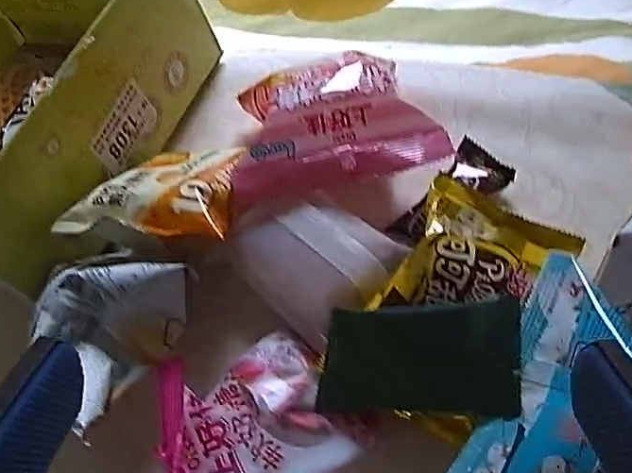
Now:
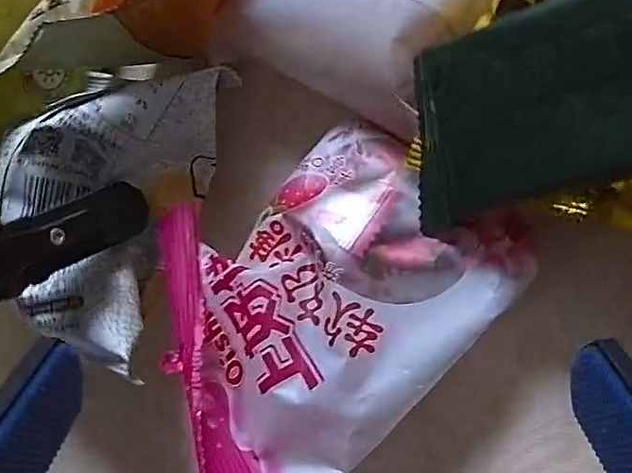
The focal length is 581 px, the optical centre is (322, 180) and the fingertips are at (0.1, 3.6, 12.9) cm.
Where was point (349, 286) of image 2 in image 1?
[268, 430]
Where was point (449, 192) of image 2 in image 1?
[334, 394]
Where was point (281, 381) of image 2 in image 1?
out of view
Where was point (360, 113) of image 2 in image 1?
[293, 328]
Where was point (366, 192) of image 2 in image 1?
[288, 380]
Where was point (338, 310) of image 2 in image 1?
[261, 442]
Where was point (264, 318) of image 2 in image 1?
[218, 438]
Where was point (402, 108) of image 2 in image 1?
[319, 336]
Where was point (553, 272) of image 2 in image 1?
[384, 445]
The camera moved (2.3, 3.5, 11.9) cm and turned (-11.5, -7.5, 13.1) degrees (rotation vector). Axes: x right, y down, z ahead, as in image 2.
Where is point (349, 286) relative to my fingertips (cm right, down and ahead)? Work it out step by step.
In image 1: (268, 430)
Lens distortion: noticeable, but triangulation still works here
Corrected for the turn = (268, 430) rotated by (11.5, 7.5, -13.1) degrees = (387, 299)
Disparity in x = 387 - 349 = 38 px
Pixels from centre = 387 - 322 = 65 px
Depth = (focal length · move right - pixels from centre · move ahead) / disparity = (581 · 2.3 - 65 · 11.9) / 38 = (1336.3 - 773.5) / 38 = 562.8 / 38 = 14.8 cm
Right of the camera = (x - centre x) · depth / focal length = (349 - 322) · 14.8 / 581 = 0.7 cm
Down from the camera = (y - centre y) · depth / focal length = (286 - 180) · 14.8 / 581 = 2.7 cm
Offset = (right, down, depth) - fingertips = (0.7, 2.7, 14.8) - (0.1, 3.6, 12.9) = (0.6, -0.9, 1.9) cm
Would the fingertips close on that exact spot? no
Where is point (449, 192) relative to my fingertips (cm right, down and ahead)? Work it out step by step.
In image 1: (334, 394)
Lens distortion: too large to triangulate
Depth ≈ 14.9 cm
Right of the camera = (x - centre x) · depth / focal length = (449 - 322) · 14.9 / 581 = 3.3 cm
Down from the camera = (y - centre y) · depth / focal length = (192 - 180) · 14.9 / 581 = 0.3 cm
Offset = (right, down, depth) - fingertips = (3.3, 0.3, 14.9) - (0.1, 3.6, 12.9) = (3.2, -3.3, 2.0) cm
Would the fingertips close on that exact spot? no
